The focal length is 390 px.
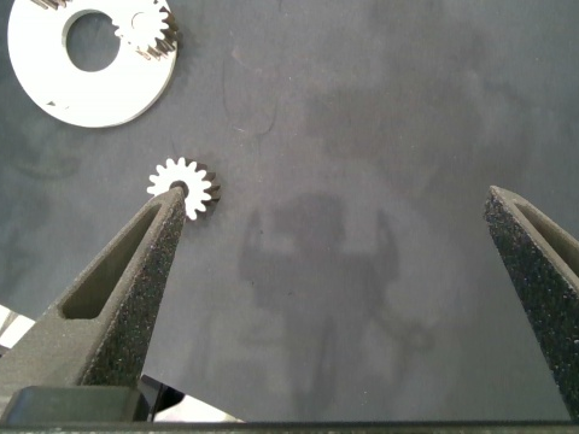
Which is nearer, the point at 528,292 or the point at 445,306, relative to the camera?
the point at 528,292

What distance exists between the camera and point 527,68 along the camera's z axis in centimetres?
31.0

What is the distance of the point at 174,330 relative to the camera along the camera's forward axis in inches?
13.48

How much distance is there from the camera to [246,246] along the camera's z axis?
334mm

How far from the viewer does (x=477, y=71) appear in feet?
1.025

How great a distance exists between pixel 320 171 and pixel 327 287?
0.321 feet

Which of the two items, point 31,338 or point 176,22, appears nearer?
point 31,338

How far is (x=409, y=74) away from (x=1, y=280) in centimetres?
39.3

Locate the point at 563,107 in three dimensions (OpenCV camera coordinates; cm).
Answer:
(22.3, -8.9, 31.0)

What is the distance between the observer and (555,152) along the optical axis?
313mm

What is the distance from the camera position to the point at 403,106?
0.318 m

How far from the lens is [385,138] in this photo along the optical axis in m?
0.321

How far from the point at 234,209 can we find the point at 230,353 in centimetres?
12.6

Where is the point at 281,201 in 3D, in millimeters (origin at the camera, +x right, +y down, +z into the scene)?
(-6, -13, 329)

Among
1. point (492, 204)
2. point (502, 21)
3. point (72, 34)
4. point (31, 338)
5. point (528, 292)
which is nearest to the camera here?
point (31, 338)

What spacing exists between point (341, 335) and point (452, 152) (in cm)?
17.9

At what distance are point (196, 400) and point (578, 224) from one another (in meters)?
0.363

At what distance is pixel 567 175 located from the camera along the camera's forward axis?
31.3 centimetres

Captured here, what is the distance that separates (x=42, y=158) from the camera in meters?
0.340

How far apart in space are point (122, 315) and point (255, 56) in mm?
285

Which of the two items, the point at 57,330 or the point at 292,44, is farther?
the point at 292,44

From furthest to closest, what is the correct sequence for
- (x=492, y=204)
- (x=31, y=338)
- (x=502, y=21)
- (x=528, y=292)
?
(x=502, y=21), (x=492, y=204), (x=528, y=292), (x=31, y=338)

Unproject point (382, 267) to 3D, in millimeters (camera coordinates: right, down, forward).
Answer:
(79, 42, 328)
